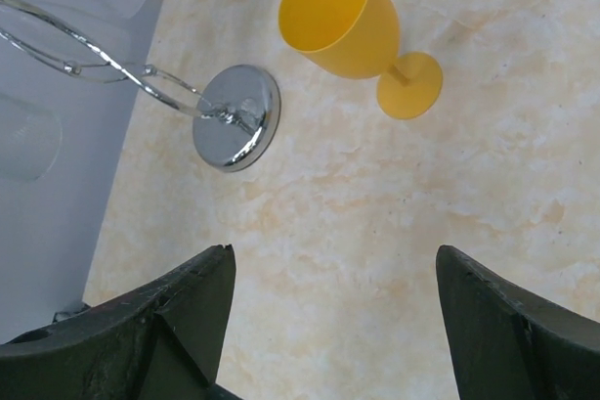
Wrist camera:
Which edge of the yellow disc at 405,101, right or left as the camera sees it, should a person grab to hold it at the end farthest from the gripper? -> Right.
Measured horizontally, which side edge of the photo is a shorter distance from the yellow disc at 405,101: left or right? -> Right.
